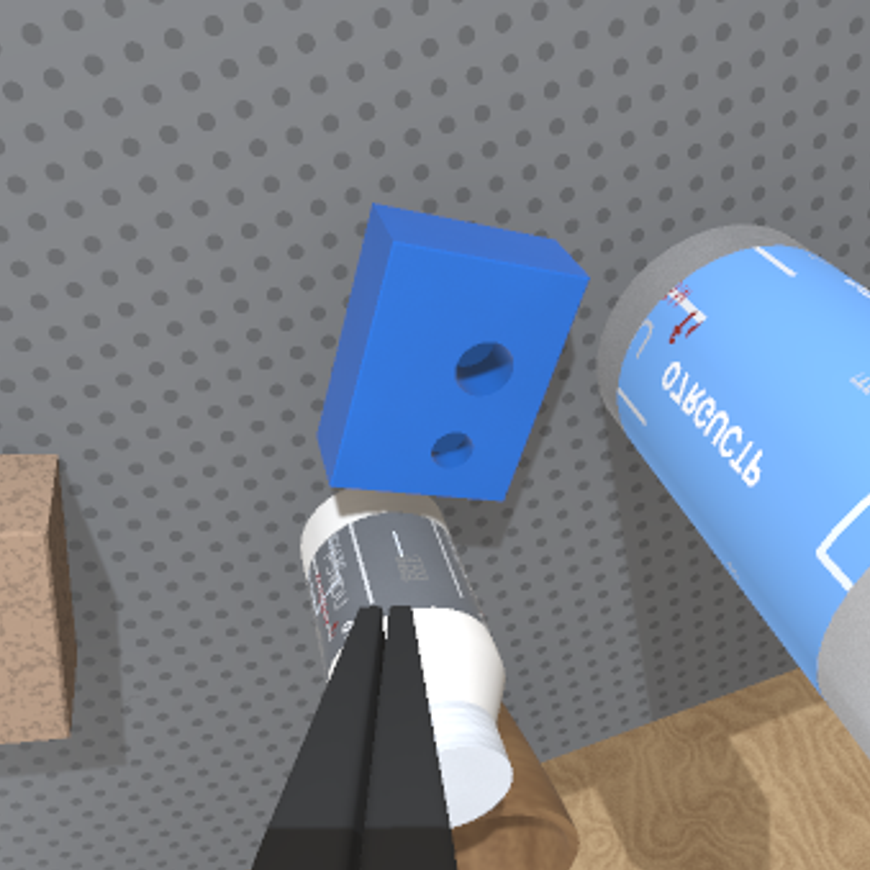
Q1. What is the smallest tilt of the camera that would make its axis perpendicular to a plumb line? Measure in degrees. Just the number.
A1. 54

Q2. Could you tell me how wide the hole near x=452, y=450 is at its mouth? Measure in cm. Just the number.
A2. 1.1

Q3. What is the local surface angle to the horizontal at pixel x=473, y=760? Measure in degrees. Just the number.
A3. 1

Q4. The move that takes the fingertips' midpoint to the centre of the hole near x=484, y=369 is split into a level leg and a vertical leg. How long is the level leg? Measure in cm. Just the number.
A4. 4.2

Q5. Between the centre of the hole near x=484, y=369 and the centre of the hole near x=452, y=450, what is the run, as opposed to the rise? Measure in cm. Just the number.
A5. 2.4

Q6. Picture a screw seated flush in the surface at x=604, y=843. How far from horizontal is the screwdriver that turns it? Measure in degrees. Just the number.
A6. 0

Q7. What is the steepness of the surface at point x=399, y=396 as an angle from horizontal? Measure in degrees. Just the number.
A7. 0

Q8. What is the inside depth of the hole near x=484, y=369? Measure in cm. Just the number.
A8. 1.5

